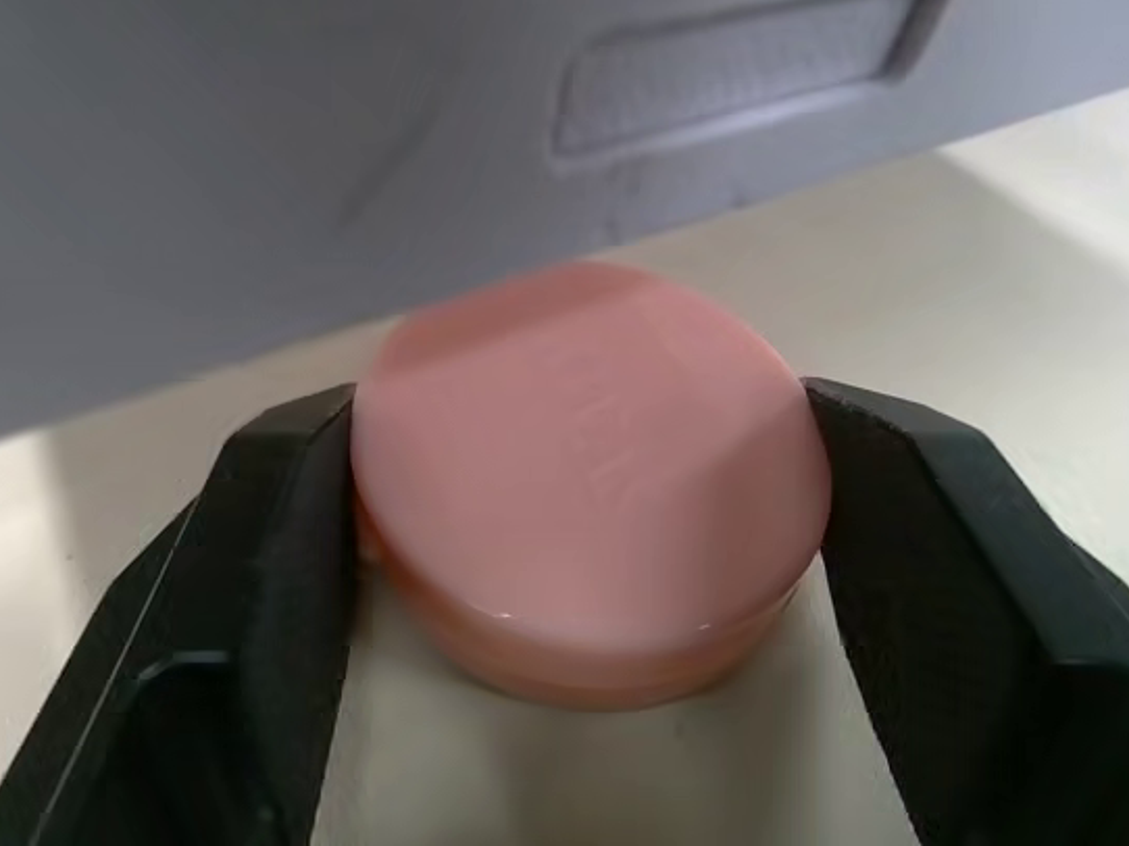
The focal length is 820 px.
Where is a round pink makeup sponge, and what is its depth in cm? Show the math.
Position in the image: (592, 471)
Opposite edges: (382, 558), (811, 415)
Apparent span = √((811 - 382)² + (558 - 415)²) = 452 px
Physical span ≈ 4.7 cm
Depth = focal length · physical span / apparent span = 820 · 4.7 / 452 = 8.5 cm
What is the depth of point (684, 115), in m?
0.061
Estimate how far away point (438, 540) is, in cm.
7.6
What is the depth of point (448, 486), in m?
0.079
